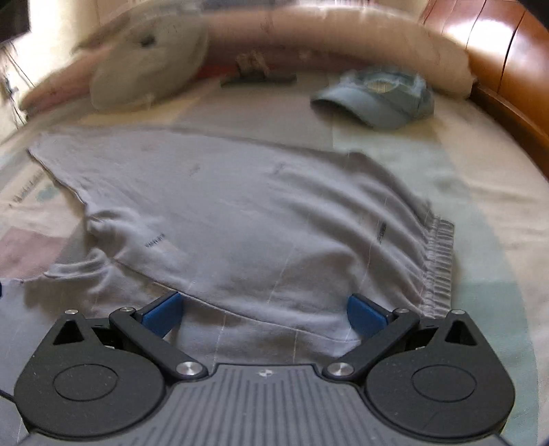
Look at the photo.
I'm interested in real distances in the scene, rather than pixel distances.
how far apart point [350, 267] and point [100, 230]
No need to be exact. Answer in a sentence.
Point [350, 267] and point [100, 230] sit about 8 inches from each other.
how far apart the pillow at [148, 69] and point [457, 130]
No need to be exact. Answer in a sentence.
The pillow at [148, 69] and point [457, 130] sit about 25 inches from each other.
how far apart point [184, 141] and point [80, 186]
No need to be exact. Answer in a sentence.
Point [184, 141] and point [80, 186] sit about 6 inches from each other.
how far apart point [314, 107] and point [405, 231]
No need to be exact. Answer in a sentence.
Point [314, 107] and point [405, 231] sit about 11 inches from each other.
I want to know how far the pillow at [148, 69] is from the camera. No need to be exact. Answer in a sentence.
Looking through the camera, the pillow at [148, 69] is about 16 inches away.
